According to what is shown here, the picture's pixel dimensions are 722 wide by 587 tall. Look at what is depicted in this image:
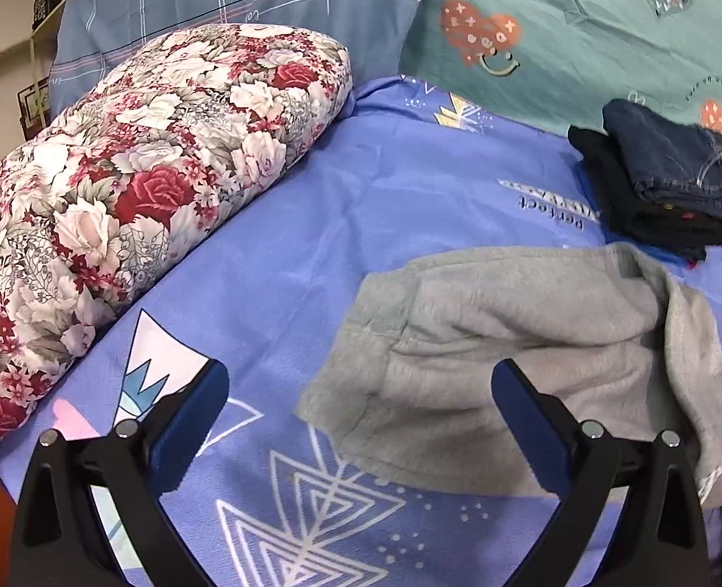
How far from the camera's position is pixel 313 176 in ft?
1.366

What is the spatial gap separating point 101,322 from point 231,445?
6.36 inches

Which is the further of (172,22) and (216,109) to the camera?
(172,22)

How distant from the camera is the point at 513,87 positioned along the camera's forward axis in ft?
1.563

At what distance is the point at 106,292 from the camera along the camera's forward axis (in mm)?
217

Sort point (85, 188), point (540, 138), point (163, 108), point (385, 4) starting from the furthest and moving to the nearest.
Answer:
point (540, 138), point (385, 4), point (163, 108), point (85, 188)

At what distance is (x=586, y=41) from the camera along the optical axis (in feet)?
1.110

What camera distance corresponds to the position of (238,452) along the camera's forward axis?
187 millimetres

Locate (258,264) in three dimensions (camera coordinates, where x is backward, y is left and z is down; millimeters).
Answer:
(-314, 102, -29)

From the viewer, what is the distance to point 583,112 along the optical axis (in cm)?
44.2

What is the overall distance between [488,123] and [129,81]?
0.662m

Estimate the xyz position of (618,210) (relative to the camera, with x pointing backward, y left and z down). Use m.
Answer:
(-0.301, -0.325, -0.097)

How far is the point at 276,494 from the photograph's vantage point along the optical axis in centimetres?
17.0

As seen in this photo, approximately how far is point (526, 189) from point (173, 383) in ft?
1.523

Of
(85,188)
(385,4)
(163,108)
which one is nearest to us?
(85,188)

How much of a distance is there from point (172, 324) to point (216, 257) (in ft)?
0.285

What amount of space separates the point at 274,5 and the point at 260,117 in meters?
0.392

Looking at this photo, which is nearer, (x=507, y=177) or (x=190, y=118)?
(x=190, y=118)

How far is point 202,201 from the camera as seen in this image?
0.291m

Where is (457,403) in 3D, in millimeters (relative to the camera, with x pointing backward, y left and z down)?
(-195, -62, 72)

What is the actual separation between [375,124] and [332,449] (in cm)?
48.5

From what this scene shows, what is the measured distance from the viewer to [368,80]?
0.503m

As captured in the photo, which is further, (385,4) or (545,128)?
(545,128)
